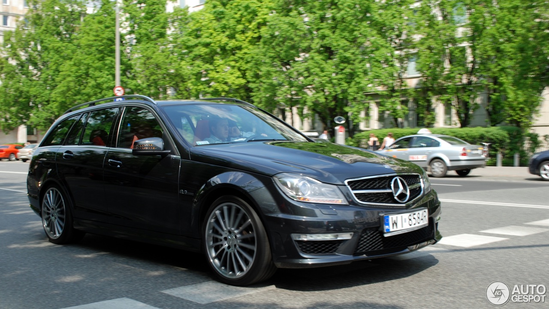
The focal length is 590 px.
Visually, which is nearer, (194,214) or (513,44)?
(194,214)

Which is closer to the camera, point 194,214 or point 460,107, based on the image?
point 194,214

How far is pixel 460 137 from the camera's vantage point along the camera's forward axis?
28.8 metres

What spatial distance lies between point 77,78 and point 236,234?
153ft

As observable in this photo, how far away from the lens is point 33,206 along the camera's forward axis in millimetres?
7629

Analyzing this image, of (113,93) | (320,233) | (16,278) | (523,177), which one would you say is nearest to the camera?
(320,233)

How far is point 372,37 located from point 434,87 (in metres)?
4.57

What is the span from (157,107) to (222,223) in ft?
5.39

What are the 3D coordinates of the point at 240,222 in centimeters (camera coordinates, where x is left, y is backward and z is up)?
(28, -476, -55)

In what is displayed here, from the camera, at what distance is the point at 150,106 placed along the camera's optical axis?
5.99 metres

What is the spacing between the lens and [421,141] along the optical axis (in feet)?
70.5

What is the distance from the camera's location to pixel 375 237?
456 cm

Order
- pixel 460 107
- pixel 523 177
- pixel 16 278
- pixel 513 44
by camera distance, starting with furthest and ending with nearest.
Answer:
1. pixel 460 107
2. pixel 513 44
3. pixel 523 177
4. pixel 16 278

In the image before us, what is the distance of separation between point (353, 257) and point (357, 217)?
12.2 inches

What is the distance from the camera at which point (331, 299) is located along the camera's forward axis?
432cm

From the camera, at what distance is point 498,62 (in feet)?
93.9

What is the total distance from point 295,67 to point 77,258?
88.5ft

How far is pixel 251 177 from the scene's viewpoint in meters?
4.66

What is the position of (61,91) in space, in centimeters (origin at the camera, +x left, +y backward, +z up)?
(1772, -4878, 527)

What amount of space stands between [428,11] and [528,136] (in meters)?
8.83

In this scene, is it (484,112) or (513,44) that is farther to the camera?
(484,112)

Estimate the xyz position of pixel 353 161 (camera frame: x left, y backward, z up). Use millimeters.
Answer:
(-663, -4902, -59)

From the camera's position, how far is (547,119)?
31109 millimetres
